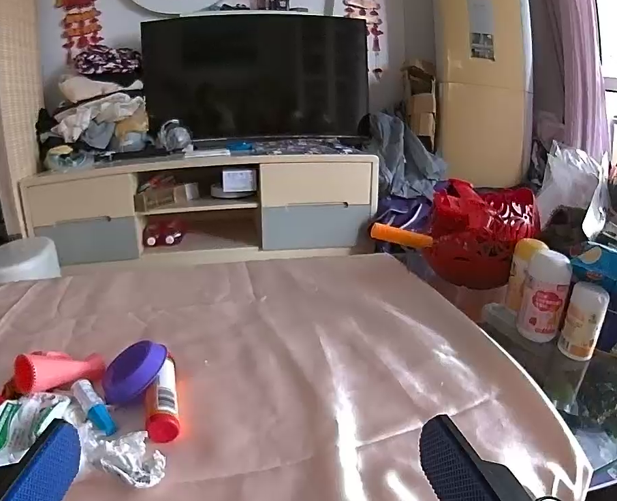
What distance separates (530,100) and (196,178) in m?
1.589

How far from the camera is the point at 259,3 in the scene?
1.890 metres

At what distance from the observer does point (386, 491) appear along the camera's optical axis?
0.256 metres

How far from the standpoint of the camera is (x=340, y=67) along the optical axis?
1.974 m

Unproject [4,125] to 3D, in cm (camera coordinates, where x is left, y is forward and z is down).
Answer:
(116.2, 128.9, -54.6)

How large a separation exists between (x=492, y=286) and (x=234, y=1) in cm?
194.9

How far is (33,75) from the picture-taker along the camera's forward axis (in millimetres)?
1550

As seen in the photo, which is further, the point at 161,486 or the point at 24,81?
the point at 24,81

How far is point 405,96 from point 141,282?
180.5cm

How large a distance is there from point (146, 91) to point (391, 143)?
114.0 centimetres

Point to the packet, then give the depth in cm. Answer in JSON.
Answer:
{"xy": [13, 427], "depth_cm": 24.2}

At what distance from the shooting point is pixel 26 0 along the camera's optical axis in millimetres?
1383

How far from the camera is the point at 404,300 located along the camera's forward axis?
1.792 feet

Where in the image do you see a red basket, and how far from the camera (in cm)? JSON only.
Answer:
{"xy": [485, 239], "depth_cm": 54.6}

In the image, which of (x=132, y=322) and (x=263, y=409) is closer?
(x=263, y=409)

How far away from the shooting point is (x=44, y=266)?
1245mm

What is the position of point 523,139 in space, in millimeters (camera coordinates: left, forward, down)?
(-1021, 1755, -546)

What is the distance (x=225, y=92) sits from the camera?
185.9 centimetres

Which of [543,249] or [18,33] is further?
[18,33]
